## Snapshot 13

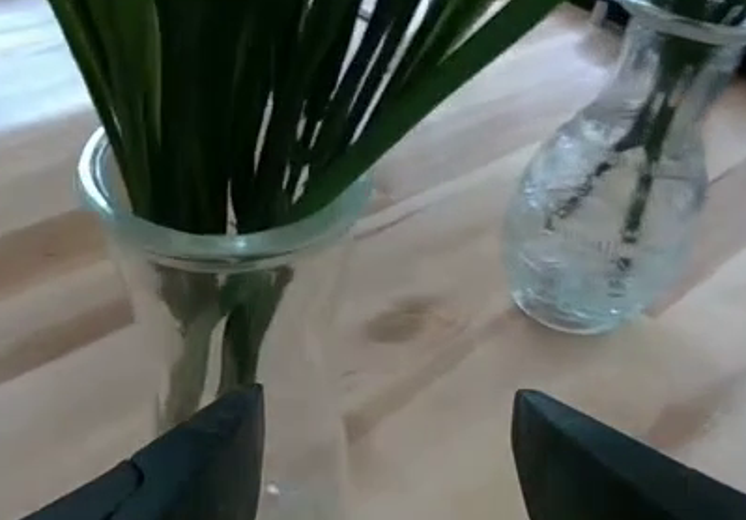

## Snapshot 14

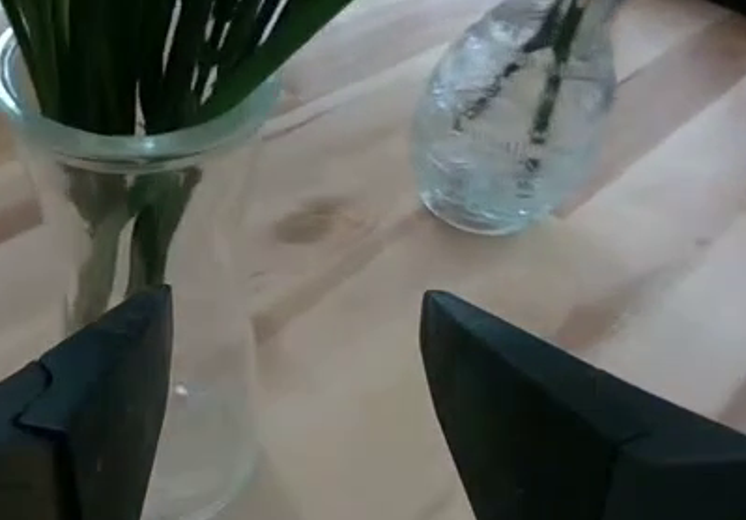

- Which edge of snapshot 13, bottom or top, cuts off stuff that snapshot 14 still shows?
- Bottom.
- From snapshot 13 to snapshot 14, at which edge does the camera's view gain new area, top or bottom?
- Bottom.
